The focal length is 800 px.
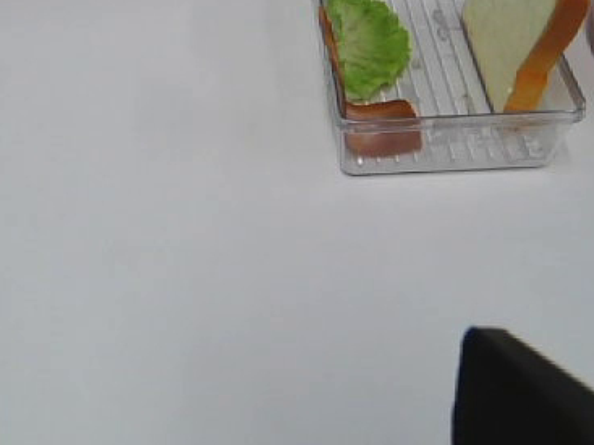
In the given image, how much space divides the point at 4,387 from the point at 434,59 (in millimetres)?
340

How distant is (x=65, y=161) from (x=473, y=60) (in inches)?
10.79

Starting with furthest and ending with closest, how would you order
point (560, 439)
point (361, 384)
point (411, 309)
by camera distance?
point (411, 309) → point (361, 384) → point (560, 439)

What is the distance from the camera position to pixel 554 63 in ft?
1.57

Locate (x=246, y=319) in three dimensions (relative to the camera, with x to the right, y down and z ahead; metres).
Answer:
(-0.026, 0.050, 0.413)

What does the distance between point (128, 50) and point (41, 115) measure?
80 mm

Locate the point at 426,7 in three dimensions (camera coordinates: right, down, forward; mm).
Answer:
(91, -153, 574)

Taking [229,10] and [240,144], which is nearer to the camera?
[240,144]

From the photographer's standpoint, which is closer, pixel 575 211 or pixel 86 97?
pixel 575 211

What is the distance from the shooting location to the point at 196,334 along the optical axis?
1.332 feet

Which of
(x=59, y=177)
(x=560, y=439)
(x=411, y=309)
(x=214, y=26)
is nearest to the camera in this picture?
(x=560, y=439)

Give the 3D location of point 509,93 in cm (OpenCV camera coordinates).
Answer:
(12.4, -7.7, 48.3)

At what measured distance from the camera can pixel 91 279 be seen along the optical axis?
423 millimetres

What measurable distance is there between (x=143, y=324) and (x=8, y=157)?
0.487ft

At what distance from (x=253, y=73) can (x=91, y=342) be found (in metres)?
0.22

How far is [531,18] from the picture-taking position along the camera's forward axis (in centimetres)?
45.7

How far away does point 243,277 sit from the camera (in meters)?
0.43

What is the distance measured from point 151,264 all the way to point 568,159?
25.3 centimetres

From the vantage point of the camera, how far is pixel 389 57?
1.734ft

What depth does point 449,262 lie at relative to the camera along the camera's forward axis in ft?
1.45

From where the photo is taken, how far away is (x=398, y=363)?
40.2 cm

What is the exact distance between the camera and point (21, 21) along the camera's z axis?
1.805 ft

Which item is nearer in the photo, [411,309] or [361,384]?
[361,384]
